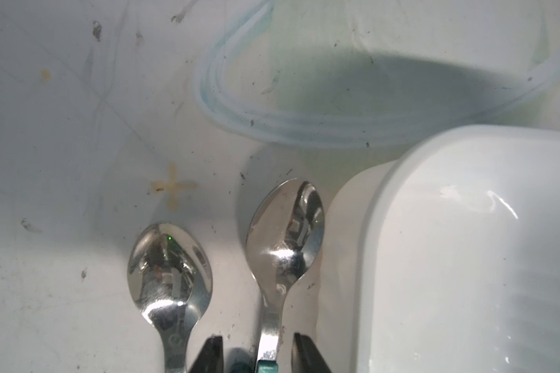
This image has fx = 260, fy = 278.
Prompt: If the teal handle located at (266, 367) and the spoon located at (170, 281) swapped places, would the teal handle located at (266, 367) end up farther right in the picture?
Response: no

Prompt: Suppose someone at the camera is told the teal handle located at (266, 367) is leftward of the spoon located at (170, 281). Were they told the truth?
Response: no

